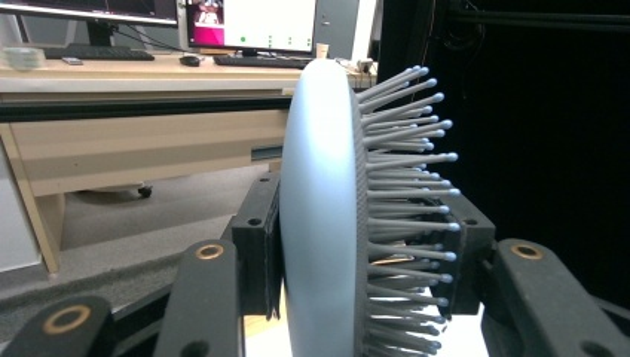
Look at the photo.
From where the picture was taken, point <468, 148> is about 1.4 meters away.
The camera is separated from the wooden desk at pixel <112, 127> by 1.1 meters.
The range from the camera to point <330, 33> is 4.9 meters.
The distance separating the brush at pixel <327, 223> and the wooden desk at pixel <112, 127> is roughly 1.3 meters.
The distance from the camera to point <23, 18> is 1.5 meters.
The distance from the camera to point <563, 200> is 1.1 meters.
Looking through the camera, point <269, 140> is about 1.5 meters away.
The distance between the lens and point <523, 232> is 1.2 meters.
